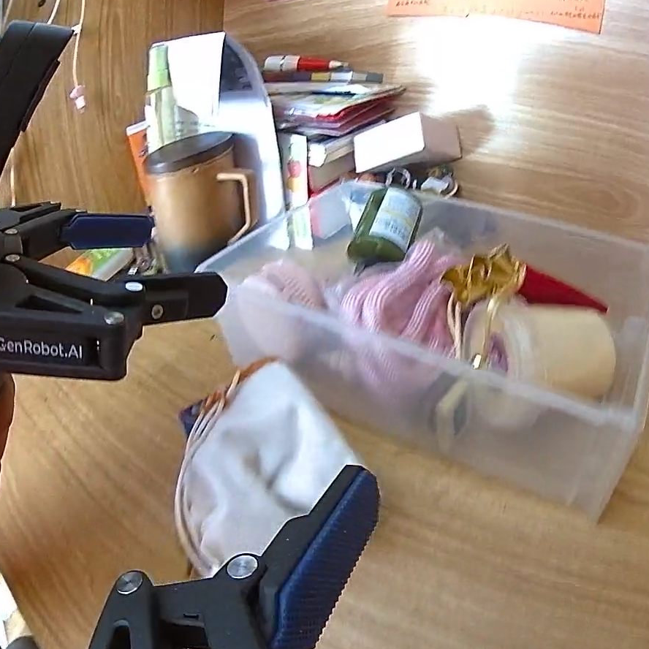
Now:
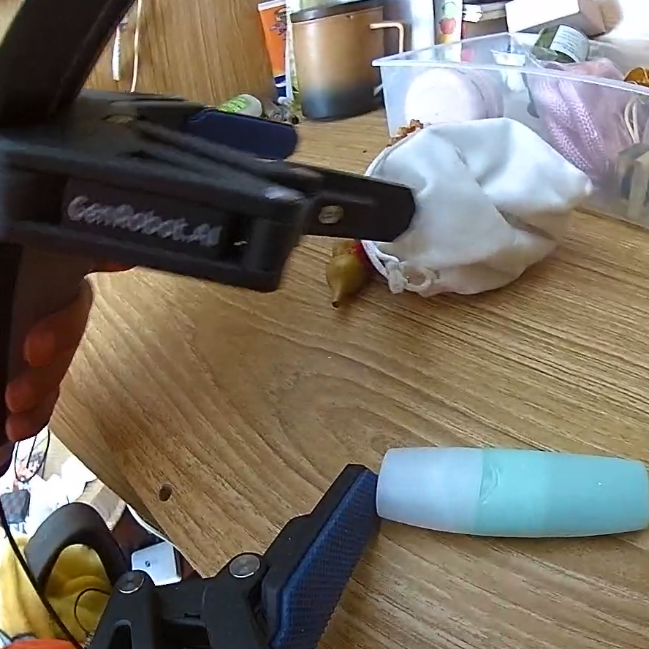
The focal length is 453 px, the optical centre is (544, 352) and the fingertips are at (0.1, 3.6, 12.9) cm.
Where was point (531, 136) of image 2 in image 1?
[317, 419]
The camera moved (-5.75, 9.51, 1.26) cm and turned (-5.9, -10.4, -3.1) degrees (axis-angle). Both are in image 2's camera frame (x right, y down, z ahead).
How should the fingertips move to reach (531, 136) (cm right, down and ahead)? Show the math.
Match in image 1: (317, 419)
Lens distortion: too large to triangulate
Estimated depth: about 17.0 cm
Right of the camera: about -0.5 cm
Down from the camera: about -8.8 cm
From the fingertips = (right, down, depth) - fingertips = (-0.5, -8.8, 17.0) - (0.1, 3.6, 12.9) = (-0.6, -12.4, 4.1) cm
Between the fingers? no
